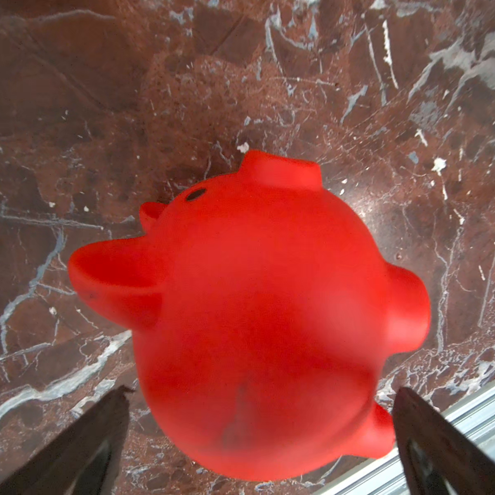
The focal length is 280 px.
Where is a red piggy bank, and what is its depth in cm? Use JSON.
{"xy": [259, 296], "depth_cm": 7.5}
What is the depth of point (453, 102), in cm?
16.8
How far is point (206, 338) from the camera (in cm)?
7.8
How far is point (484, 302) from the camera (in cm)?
22.9
